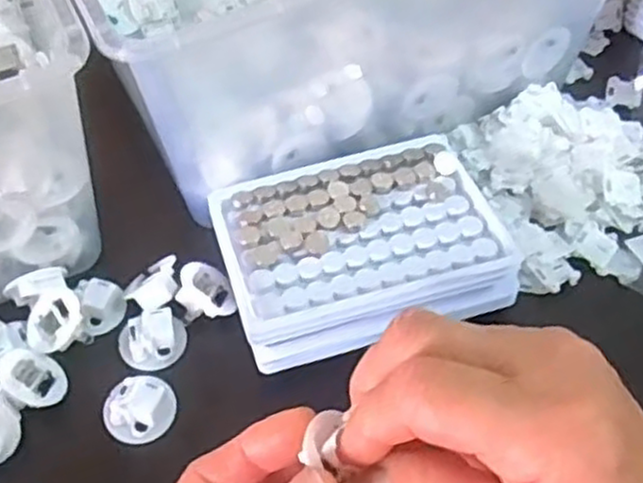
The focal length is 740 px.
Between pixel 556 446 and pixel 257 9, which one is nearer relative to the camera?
pixel 556 446

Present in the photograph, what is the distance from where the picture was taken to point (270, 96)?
40.4 centimetres

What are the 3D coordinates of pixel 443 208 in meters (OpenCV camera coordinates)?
(0.060, -0.016, 0.370)

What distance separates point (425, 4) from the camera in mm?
457

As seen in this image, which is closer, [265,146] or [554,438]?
[554,438]

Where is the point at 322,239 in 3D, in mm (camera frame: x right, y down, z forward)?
(0, -1, 354)

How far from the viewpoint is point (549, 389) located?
8.21 inches

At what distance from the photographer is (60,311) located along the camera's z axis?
35.7cm

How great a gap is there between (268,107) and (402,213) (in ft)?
0.314

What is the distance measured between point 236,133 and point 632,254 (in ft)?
0.702

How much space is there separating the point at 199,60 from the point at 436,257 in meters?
0.185

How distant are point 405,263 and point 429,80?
0.368ft

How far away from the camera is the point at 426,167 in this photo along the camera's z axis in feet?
1.267

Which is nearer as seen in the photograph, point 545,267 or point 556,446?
point 556,446

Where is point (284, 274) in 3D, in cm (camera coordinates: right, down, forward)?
(-1.7, 1.5, 34.5)

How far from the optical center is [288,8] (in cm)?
44.2

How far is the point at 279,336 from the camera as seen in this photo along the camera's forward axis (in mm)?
334

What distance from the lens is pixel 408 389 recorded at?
21.8 cm

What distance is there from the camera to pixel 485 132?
433 mm

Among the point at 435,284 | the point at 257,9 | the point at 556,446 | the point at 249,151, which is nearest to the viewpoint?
the point at 556,446

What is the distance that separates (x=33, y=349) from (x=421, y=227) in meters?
0.197

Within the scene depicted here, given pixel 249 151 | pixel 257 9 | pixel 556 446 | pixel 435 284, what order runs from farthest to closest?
pixel 257 9
pixel 249 151
pixel 435 284
pixel 556 446
